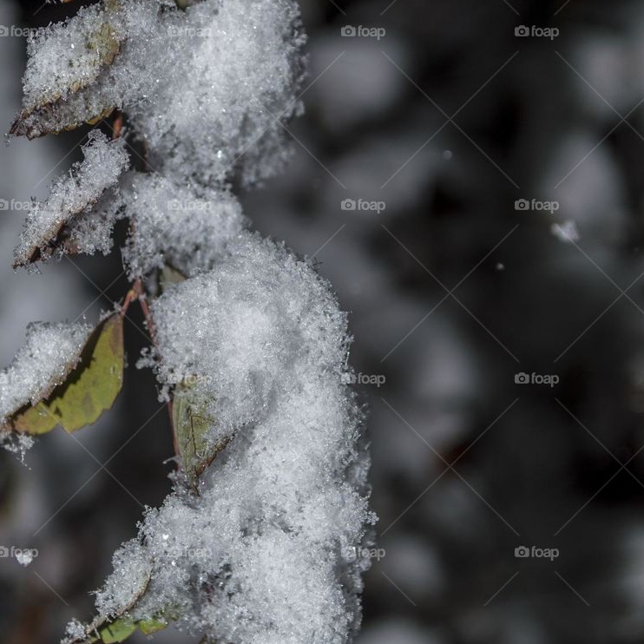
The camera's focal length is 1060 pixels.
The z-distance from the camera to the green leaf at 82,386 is 171 mm.
